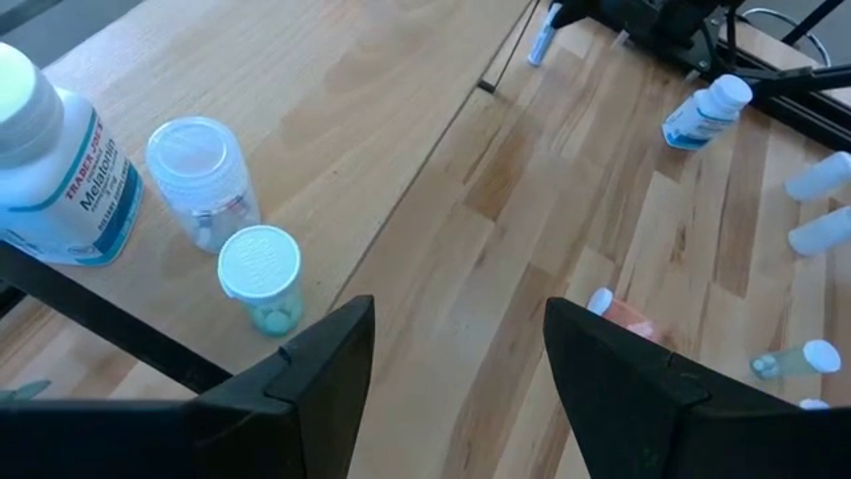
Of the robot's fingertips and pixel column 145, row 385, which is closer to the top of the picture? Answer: The robot's fingertips
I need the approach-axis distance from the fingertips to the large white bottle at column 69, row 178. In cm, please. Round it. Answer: 5 centimeters
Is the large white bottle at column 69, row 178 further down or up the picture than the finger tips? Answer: Up
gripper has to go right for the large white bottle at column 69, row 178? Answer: No
